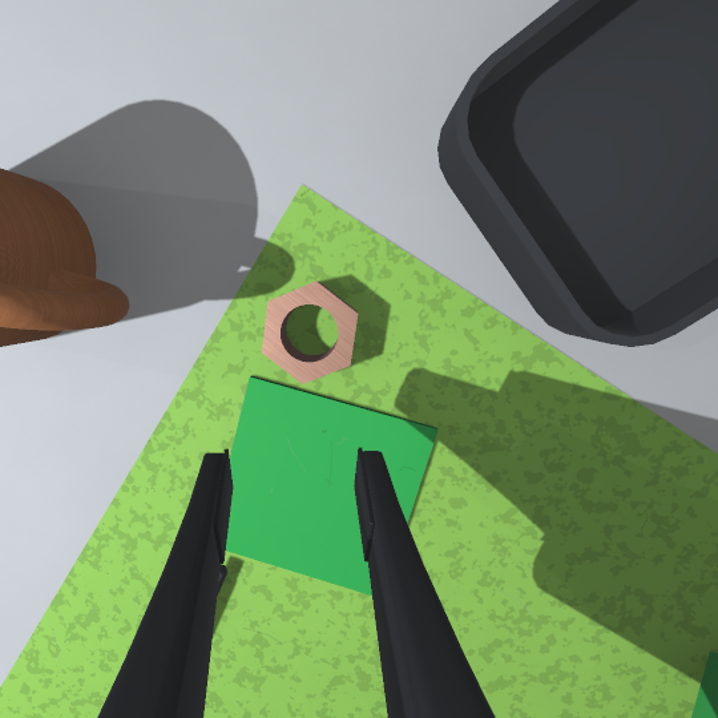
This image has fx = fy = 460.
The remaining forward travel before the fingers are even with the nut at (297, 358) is 2.3 in.
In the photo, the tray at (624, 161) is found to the right of the gripper.
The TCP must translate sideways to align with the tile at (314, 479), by 0.3 in right.
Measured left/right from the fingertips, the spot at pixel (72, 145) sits 3.4 in left.
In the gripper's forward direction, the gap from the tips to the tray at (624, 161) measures 3.4 in.
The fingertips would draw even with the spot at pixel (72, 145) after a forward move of 4.6 in.
